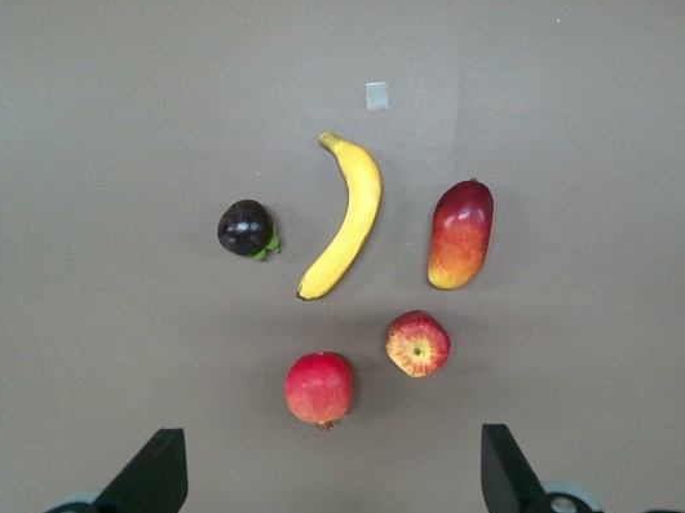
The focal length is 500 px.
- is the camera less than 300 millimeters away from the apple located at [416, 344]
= no
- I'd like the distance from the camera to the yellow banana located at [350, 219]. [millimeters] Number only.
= 547
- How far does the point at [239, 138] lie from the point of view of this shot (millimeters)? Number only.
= 582
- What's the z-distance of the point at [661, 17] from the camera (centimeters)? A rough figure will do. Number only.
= 52
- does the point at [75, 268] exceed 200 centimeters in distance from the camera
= no
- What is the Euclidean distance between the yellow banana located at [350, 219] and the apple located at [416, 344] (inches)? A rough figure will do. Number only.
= 6
